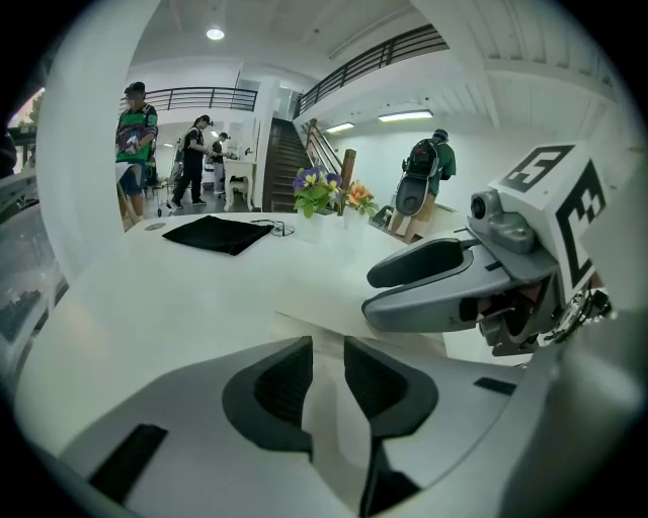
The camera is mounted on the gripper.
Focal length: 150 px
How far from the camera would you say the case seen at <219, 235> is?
The camera is 0.265 metres from the case seen at <219, 235>.

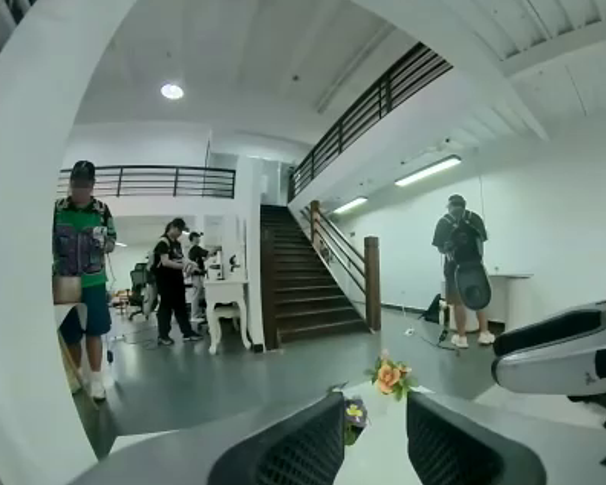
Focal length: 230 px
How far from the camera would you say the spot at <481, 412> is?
The camera is 0.055 metres from the spot at <481, 412>.

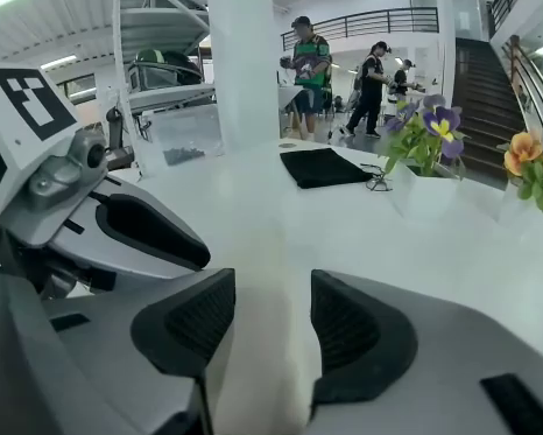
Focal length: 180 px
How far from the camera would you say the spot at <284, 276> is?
The camera is 0.163 metres from the spot at <284, 276>.

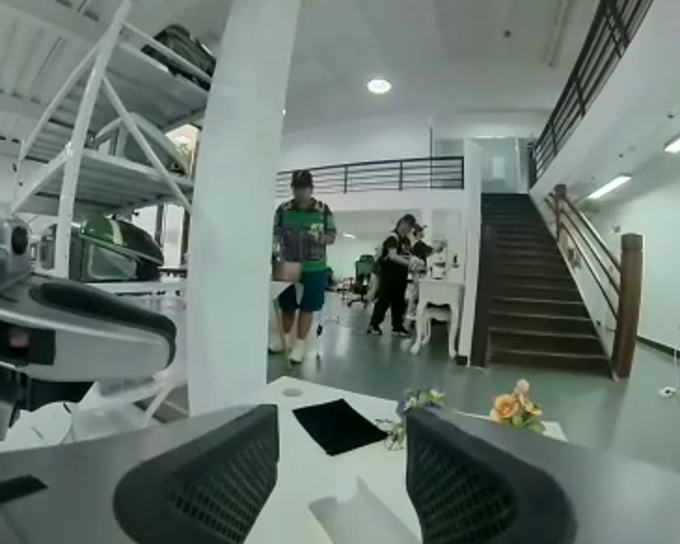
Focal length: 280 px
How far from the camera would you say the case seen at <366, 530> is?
The camera is 0.308 metres from the case seen at <366, 530>.

